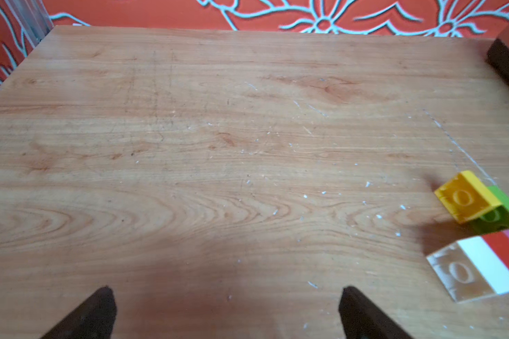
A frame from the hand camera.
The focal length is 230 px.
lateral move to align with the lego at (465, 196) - right: 7.9 inches
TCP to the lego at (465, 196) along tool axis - 3.9 inches
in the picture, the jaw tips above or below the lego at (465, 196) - below
